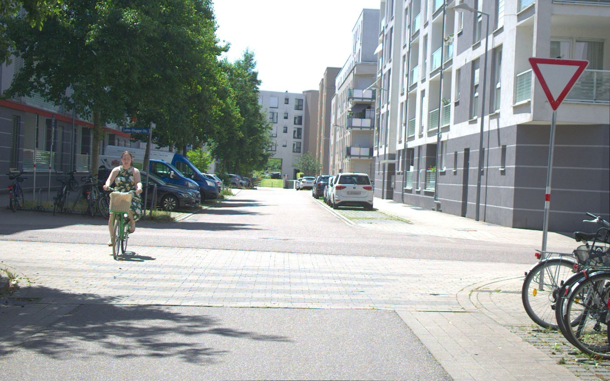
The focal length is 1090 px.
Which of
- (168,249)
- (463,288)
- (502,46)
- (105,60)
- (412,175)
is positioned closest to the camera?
(463,288)

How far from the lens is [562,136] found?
104 feet

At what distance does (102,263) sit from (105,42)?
50.4 ft

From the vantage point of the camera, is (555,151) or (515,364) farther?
(555,151)

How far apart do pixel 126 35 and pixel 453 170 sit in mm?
19219

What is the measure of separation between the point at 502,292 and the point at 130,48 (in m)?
19.4

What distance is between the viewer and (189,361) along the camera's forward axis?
872cm

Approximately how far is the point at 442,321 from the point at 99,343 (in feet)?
12.6

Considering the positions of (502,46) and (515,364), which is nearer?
(515,364)

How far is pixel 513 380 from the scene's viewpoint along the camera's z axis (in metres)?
8.35

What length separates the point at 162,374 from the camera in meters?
8.19

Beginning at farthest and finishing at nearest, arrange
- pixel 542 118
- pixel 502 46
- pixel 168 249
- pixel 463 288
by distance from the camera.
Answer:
1. pixel 502 46
2. pixel 542 118
3. pixel 168 249
4. pixel 463 288

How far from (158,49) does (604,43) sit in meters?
13.9

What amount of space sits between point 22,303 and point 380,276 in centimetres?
602

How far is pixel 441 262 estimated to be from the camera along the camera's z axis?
1982 cm

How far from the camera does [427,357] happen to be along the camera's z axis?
9.11 m

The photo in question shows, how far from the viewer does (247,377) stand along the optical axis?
26.9 feet

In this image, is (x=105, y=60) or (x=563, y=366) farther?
(x=105, y=60)

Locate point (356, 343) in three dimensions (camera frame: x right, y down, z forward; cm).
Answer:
(48, 142, 991)

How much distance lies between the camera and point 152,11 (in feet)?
111

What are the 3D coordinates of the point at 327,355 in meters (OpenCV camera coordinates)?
(0.20, 1.42, 9.20)

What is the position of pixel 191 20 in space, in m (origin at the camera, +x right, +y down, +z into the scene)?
(-3.58, -5.30, 34.99)

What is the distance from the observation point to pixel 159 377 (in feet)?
26.4
